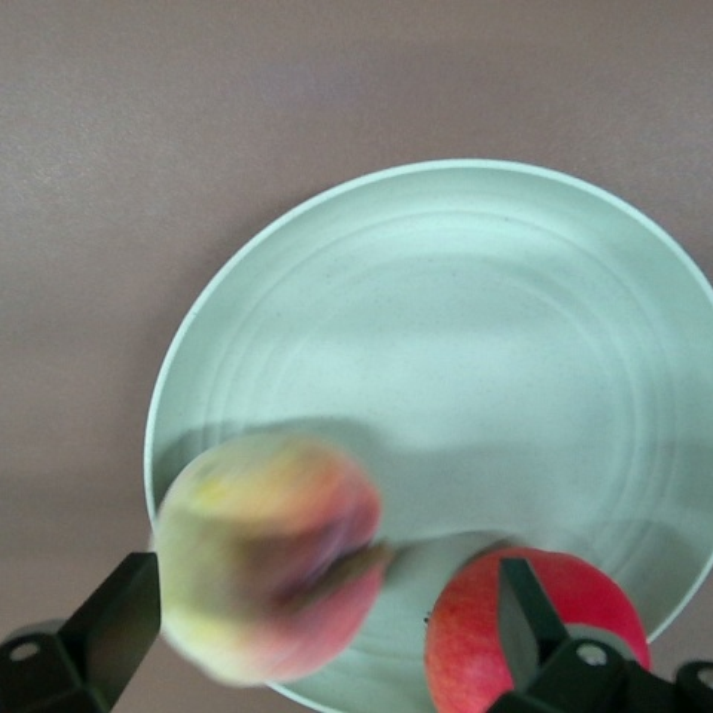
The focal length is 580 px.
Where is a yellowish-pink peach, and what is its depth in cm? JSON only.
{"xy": [265, 556], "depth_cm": 18.3}
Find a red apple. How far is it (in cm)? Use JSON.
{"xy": [467, 654], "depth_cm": 19.7}
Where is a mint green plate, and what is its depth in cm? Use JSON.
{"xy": [489, 370], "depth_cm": 23.1}
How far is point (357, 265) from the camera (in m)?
0.215
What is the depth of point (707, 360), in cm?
22.4
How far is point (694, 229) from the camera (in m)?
0.228
